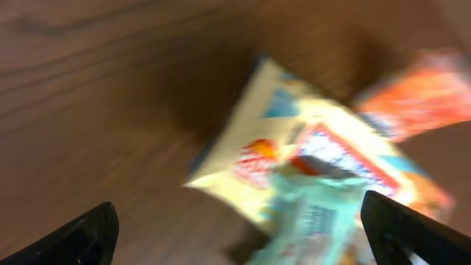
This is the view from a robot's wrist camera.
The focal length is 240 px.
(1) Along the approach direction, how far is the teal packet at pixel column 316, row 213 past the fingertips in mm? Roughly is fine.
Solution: About 78 millimetres
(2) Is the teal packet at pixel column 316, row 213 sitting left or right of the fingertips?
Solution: Right
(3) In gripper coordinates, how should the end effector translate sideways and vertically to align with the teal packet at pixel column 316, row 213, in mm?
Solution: Right: 68 millimetres; down: 71 millimetres
